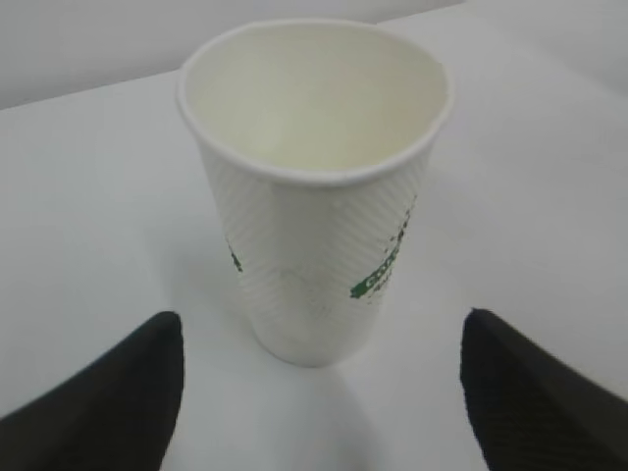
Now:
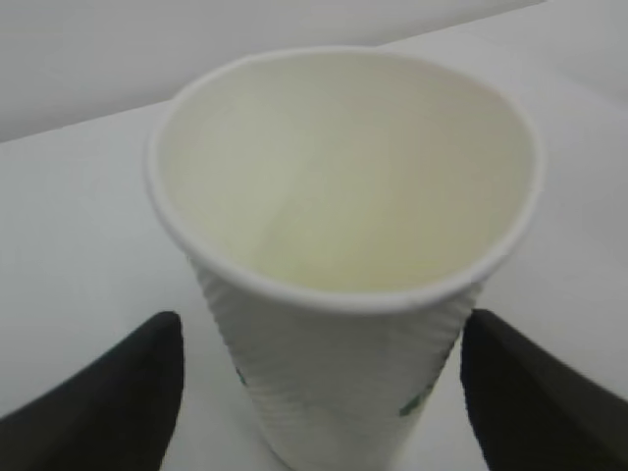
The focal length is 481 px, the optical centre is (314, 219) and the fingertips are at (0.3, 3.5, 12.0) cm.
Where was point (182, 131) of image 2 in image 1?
[201, 73]
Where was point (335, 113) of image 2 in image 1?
[314, 66]
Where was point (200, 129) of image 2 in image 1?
[215, 73]
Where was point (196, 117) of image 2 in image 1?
[212, 64]
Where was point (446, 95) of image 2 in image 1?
[393, 53]
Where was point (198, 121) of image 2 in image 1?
[214, 67]
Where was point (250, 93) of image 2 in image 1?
[252, 49]
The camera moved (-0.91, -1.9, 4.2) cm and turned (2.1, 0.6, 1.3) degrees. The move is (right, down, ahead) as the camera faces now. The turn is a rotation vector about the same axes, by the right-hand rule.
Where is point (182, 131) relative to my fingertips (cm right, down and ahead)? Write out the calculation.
Match in image 1: (201, 73)
Lens distortion: small
Without the rotation = (201, 73) rotated by (-2.1, -0.6, -1.3) degrees = (194, 94)
Shift in y = 94 - 131 = -37 px
Pixels from centre = 94 - 219 = -125 px
Depth = (focal length · move down - pixels from centre · move ahead) / shift = (481 · (-1.9) - (-125) · 4.2) / (-37) = (-913.9 - (-525)) / (-37) = -388.9 / (-37) = 10.5 cm
Right of the camera = (x - centre x) · depth / focal length = (182 - 314) · 10.5 / 481 = -2.9 cm
Down from the camera = (y - centre y) · depth / focal length = (131 - 219) · 10.5 / 481 = -1.9 cm
From the fingertips = (right, down, depth) - fingertips = (-2.9, -1.9, 10.5) - (0.3, 3.5, 12.0) = (-3.2, -5.4, -1.5) cm
Would the fingertips close on that exact spot? no
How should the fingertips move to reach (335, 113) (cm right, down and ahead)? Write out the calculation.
Match in image 1: (314, 66)
Lens distortion: small
Without the rotation = (314, 66) rotated by (-2.1, -0.6, -1.3) degrees = (306, 85)
Shift in x = 306 - 335 = -29 px
Pixels from centre = 306 - 314 = -8 px
Depth = (focal length · move right - pixels from centre · move ahead) / shift = (481 · (-0.91) - (-8) · 4.2) / (-29) = (-437.71 - (-33.6)) / (-29) = -404.11 / (-29) = 13.9 cm
Right of the camera = (x - centre x) · depth / focal length = (335 - 314) · 13.9 / 481 = 0.6 cm
Down from the camera = (y - centre y) · depth / focal length = (113 - 219) · 13.9 / 481 = -3.1 cm
From the fingertips = (right, down, depth) - fingertips = (0.6, -3.1, 13.9) - (0.3, 3.5, 12.0) = (0.3, -6.6, 1.9) cm
Would the fingertips close on that exact spot? no
